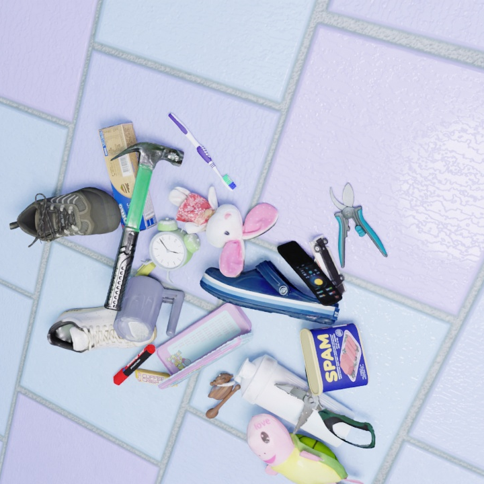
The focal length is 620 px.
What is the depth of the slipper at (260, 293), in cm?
111.0
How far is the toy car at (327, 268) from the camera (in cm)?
109.1
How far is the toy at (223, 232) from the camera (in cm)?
112.1
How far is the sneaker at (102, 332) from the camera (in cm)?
127.2
